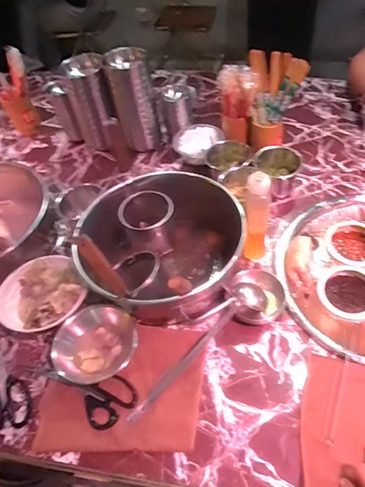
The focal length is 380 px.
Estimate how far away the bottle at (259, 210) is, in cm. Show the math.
Endpoints: (260, 171), (252, 260)
Physical size ≈ 18.7 cm
Apparent size = √((260 − 252)² + (260 − 171)²) = 89 px
Distance from the camera = focal length × physical size ÷ apparent size = 380 × 18.7 ÷ 89 = 79.8 cm
